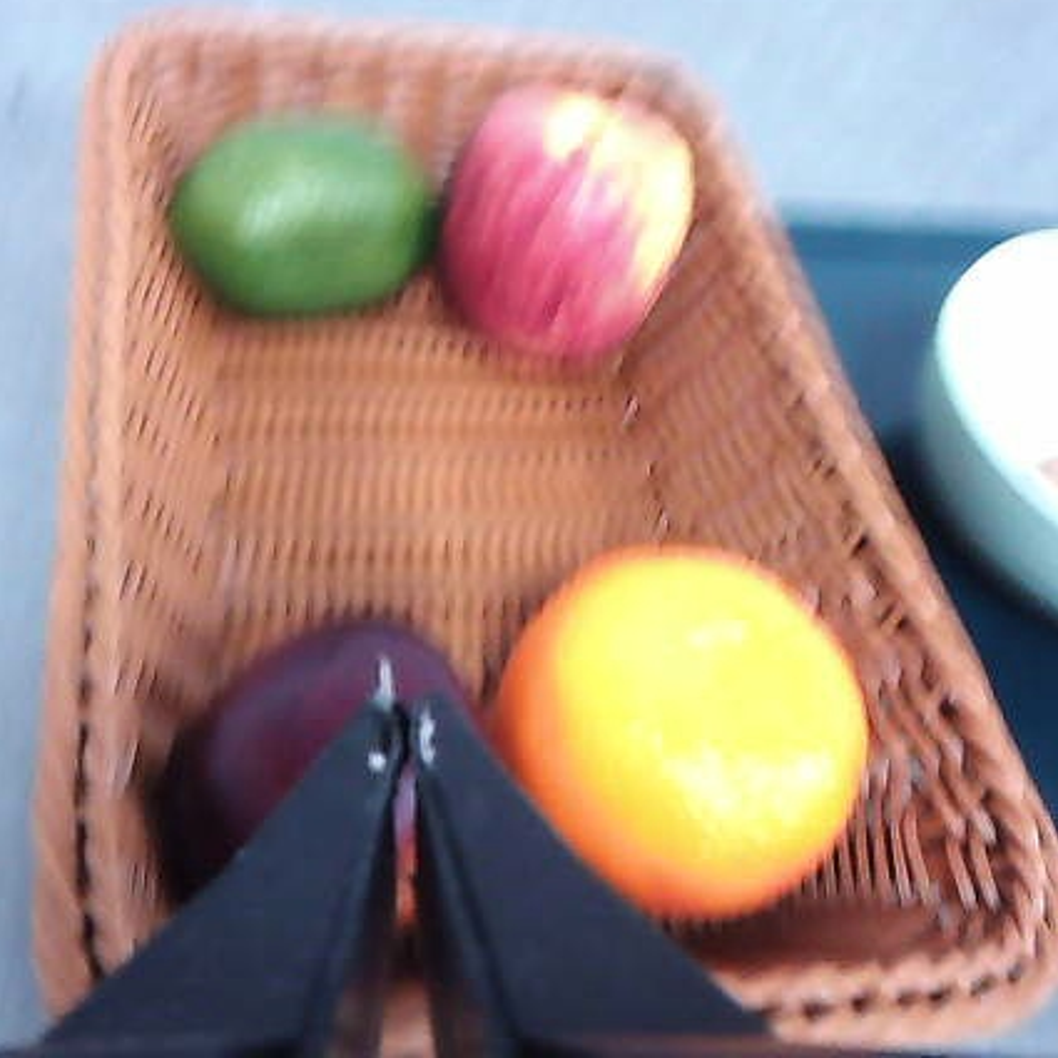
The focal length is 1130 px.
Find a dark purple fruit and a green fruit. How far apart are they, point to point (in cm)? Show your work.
Dark purple fruit: pixel (270, 738), depth ≈ 21.0 cm
Green fruit: pixel (302, 215), depth ≈ 31.4 cm
Gap across the image ≈ 12.0 cm
Depth gap = 31.4 - 21.0 = 10.4 cm
Total distance = √(gap across the image² + depth gap²) = √(12.0² + 10.4²) = 15.9 cm
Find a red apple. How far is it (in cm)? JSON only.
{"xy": [568, 220], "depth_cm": 30.8}
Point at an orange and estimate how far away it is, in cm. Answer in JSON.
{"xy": [685, 728], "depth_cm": 22.5}
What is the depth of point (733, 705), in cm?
22.8
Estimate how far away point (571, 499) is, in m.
0.331
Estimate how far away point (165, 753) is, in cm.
23.4
